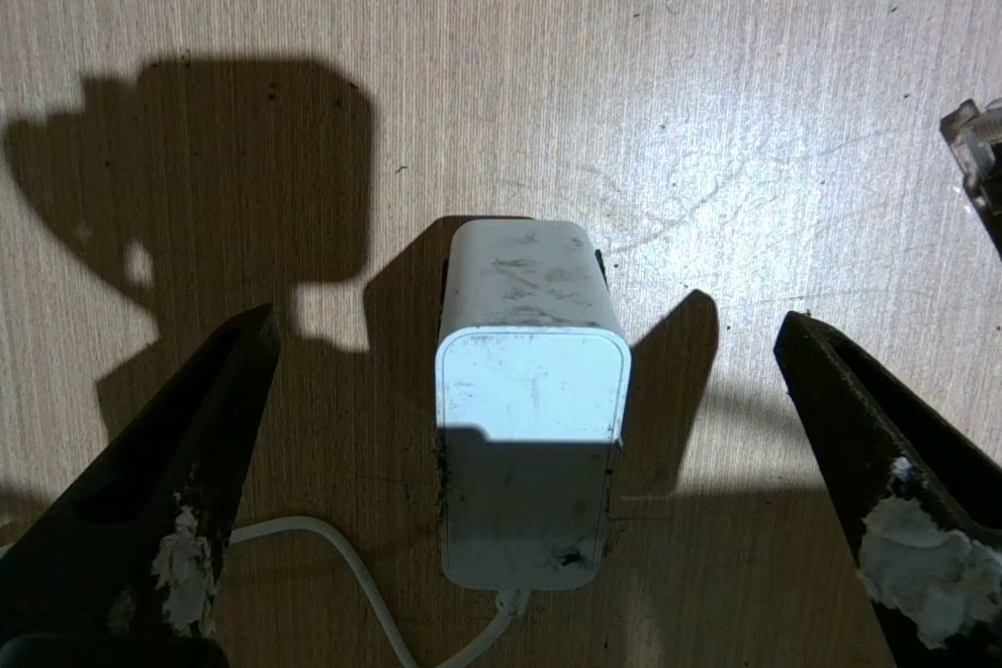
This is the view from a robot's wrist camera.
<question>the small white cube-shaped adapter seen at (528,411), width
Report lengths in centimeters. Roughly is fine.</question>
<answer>3 cm</answer>
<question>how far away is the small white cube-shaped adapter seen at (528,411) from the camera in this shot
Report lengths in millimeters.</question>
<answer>95 mm</answer>
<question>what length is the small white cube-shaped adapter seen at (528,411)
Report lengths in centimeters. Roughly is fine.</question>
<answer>6 cm</answer>
